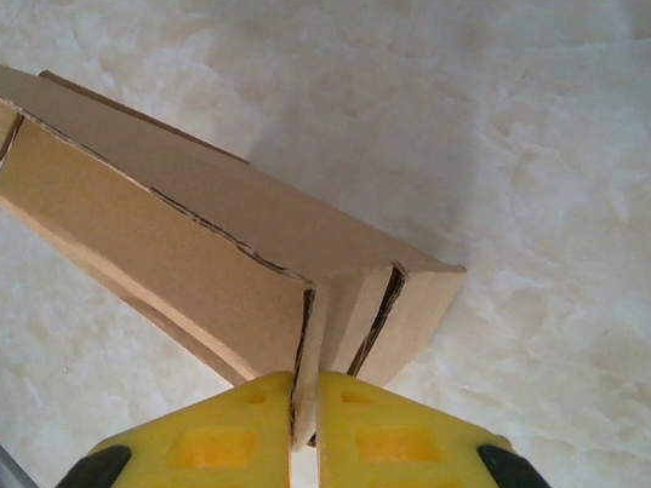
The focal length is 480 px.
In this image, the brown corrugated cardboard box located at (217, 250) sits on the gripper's left.
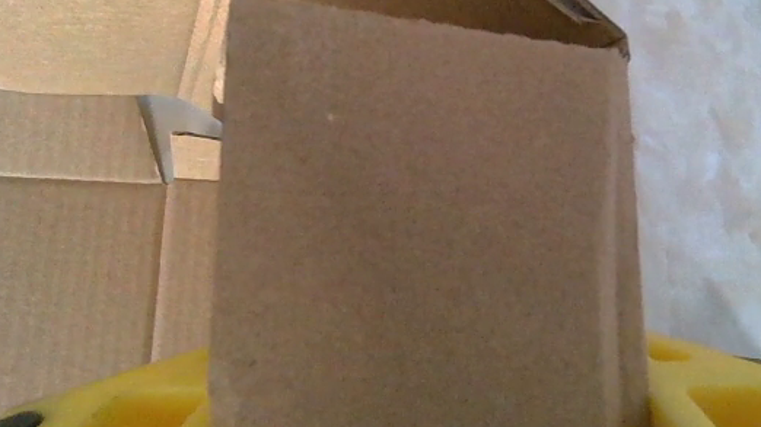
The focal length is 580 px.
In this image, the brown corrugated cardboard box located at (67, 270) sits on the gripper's left.
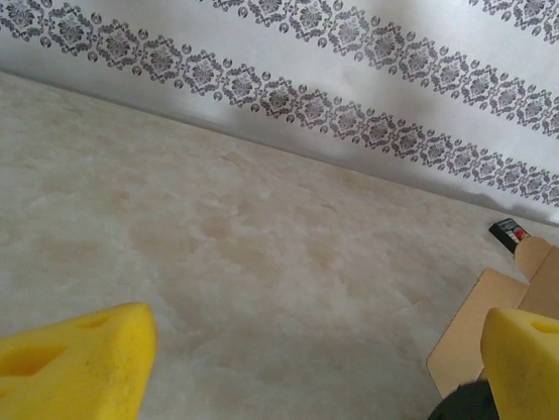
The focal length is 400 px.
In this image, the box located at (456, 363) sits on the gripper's right.
